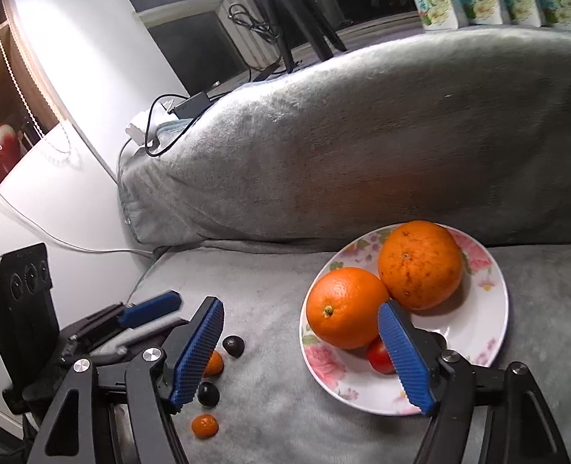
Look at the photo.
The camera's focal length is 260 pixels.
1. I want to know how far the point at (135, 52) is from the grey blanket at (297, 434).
about 801 millimetres
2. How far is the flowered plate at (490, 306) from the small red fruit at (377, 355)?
about 98 millimetres
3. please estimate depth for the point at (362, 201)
about 231 millimetres
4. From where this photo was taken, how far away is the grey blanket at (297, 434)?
about 174 millimetres
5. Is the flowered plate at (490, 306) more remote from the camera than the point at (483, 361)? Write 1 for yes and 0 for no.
1
